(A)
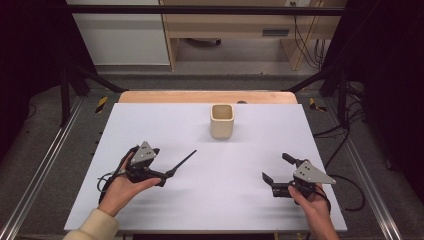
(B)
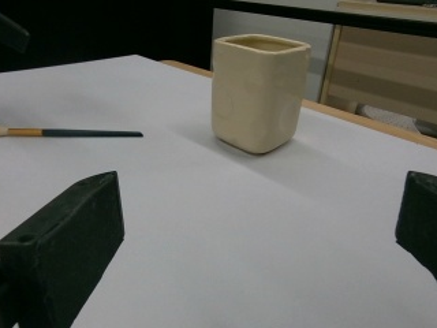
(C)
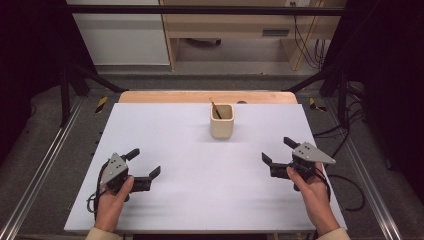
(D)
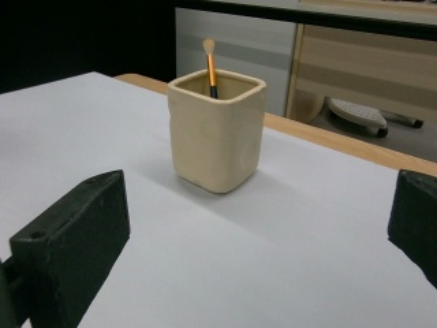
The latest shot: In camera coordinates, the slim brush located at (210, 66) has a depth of 324 mm.
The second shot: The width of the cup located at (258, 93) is 95 mm.
